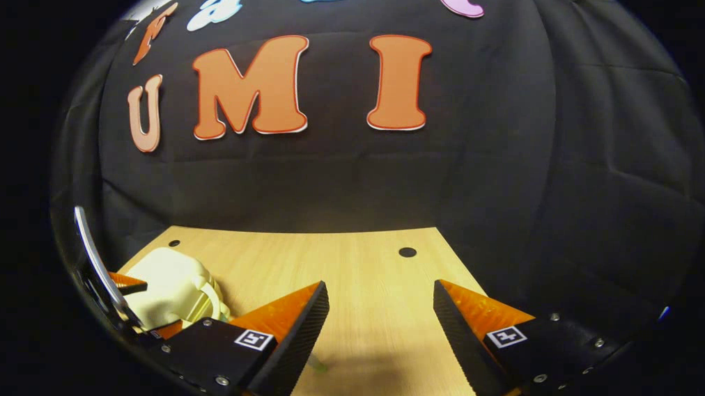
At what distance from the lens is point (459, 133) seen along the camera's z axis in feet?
1.921

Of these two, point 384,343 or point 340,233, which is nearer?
point 384,343

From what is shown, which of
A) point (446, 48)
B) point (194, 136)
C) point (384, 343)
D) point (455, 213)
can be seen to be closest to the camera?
point (384, 343)

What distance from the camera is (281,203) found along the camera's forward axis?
67.3 centimetres

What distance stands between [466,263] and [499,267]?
14.8cm

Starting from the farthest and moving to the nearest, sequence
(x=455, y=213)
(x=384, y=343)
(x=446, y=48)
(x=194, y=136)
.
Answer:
(x=455, y=213), (x=194, y=136), (x=446, y=48), (x=384, y=343)

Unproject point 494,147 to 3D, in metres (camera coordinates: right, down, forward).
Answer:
(0.461, -0.184, 0.605)

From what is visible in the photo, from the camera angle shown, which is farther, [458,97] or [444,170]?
[444,170]

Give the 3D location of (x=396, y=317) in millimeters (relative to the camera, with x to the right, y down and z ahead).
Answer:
(80, 274, 387)

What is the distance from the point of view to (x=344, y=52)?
45.8 centimetres

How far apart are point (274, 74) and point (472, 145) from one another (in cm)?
62.0

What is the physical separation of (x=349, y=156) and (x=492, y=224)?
22.60 inches

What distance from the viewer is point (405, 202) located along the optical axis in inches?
27.34

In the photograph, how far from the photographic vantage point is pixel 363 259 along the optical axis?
590mm

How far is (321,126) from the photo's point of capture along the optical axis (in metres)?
0.559

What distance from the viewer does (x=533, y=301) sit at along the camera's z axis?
1.813 feet

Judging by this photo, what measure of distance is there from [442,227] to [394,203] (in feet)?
0.748

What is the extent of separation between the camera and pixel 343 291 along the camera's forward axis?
0.474 metres

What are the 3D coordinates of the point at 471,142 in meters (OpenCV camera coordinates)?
(0.366, -0.193, 0.600)

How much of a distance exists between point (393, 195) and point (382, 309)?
38.9cm

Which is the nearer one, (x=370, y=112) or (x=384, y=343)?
(x=384, y=343)

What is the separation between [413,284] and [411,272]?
0.052 metres

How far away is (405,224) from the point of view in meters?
0.741
